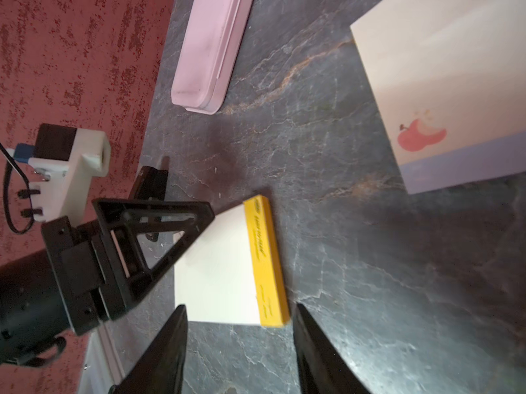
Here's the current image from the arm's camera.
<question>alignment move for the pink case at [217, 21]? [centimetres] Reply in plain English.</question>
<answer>Lining the jaws up with the pink case requires a translation of 2.2 centimeters left and 13.5 centimeters up.</answer>
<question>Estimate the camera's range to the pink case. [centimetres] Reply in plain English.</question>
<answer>The distance between the camera and the pink case comes out to 23.4 centimeters.</answer>
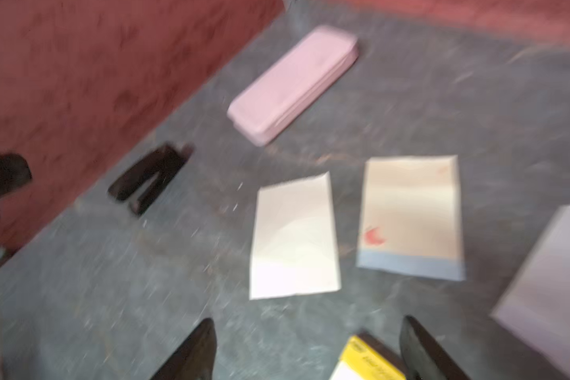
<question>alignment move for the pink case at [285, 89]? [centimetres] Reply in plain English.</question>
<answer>Lining the jaws up with the pink case requires a translation of 2.9 centimeters left and 2.8 centimeters up.</answer>
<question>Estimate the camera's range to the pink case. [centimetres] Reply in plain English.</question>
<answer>The distance between the camera and the pink case comes out to 38.6 centimeters.</answer>
